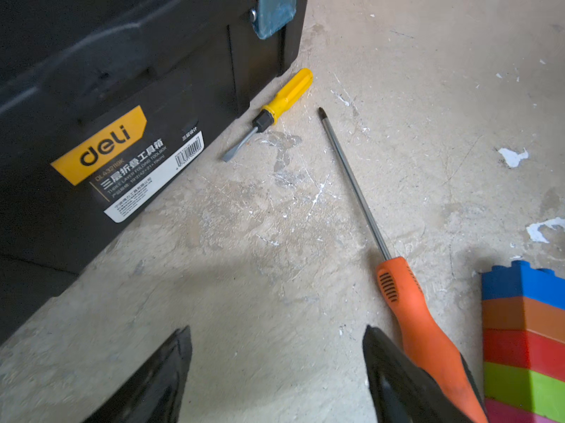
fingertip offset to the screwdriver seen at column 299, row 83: right 0.8 in / up 3.3 in / forward 7.8 in
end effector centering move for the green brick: right 5.3 in / down 2.2 in
